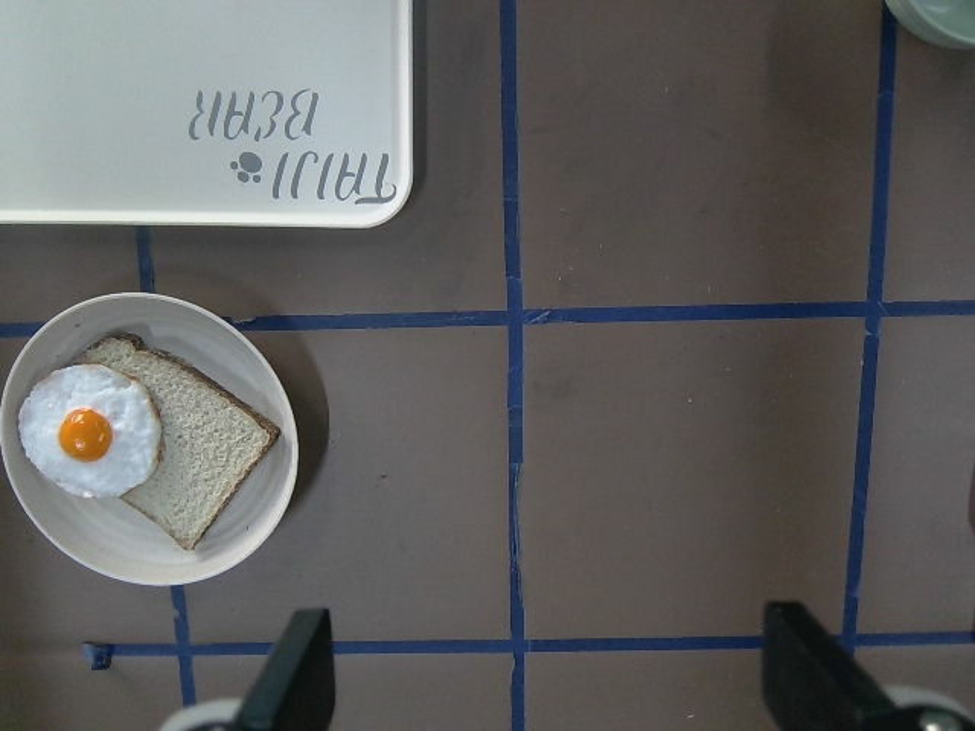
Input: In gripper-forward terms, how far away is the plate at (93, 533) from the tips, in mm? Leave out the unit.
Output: 322
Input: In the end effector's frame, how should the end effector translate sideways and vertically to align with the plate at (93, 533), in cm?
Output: left by 28.8 / down by 8.9
